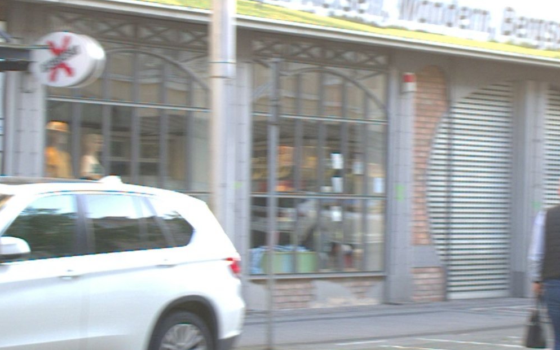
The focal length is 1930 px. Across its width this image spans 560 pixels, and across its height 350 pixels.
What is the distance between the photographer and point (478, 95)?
28985 mm

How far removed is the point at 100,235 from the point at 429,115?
1349 centimetres

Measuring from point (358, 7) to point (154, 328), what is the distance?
11084 mm

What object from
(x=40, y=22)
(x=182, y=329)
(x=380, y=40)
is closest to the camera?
(x=182, y=329)

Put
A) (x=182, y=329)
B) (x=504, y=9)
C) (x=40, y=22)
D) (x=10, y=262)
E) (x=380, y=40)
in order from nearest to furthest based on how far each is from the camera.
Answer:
(x=10, y=262)
(x=182, y=329)
(x=40, y=22)
(x=380, y=40)
(x=504, y=9)

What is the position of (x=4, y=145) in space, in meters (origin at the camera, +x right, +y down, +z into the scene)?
(-3.07, -0.33, 21.45)

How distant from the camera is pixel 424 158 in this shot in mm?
27854

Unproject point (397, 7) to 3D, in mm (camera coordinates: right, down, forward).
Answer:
(1586, -2238, 26200)

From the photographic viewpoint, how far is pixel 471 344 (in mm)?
22930

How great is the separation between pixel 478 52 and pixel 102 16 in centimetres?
775

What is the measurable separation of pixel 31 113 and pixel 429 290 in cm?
831

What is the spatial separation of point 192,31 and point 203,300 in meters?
8.03

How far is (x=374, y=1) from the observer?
2587 centimetres

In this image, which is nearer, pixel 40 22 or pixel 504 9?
pixel 40 22

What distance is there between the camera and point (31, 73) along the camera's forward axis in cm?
1969

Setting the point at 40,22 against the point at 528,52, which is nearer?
the point at 40,22

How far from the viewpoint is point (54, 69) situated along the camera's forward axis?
71.1 ft

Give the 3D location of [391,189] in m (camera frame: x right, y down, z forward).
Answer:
(1.60, 0.22, 27.66)

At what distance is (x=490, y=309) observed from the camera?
2944 cm

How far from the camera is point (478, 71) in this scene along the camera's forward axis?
29.1 m

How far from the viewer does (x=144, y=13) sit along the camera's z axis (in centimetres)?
2228

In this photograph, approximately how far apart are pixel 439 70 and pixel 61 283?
14.4m

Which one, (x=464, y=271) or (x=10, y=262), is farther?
(x=464, y=271)
